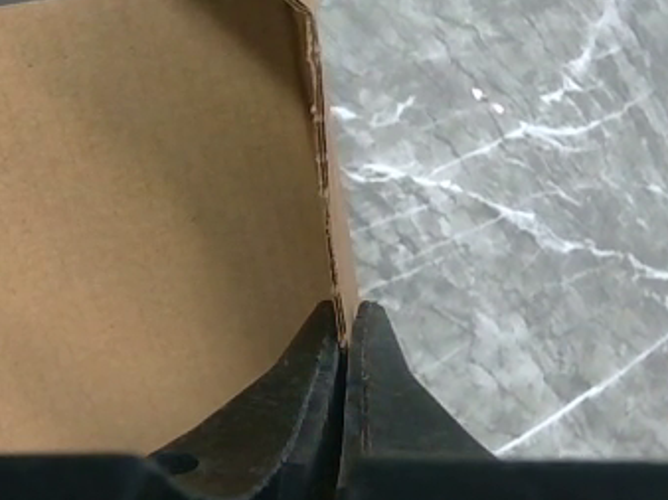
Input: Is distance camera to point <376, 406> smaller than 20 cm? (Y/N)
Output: Y
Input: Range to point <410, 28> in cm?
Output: Its depth is about 26.0 cm.
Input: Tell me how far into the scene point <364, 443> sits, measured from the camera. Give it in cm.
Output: Roughly 8.2 cm from the viewpoint.
